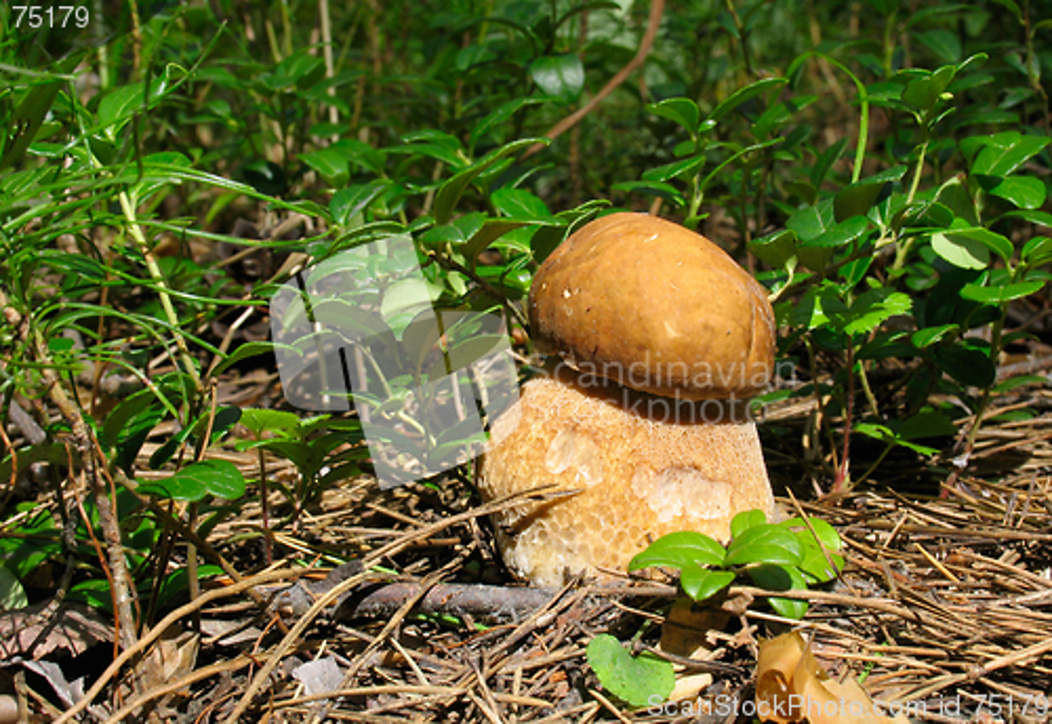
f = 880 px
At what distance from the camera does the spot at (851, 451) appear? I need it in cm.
Around 34.0 cm
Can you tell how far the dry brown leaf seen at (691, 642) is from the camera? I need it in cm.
Around 23.9 cm
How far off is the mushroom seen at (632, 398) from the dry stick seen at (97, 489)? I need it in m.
Around 0.147 m
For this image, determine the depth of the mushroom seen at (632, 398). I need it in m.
Around 0.265 m
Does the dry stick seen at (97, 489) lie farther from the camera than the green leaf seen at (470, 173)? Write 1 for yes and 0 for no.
0
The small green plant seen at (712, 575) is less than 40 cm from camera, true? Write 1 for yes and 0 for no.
1
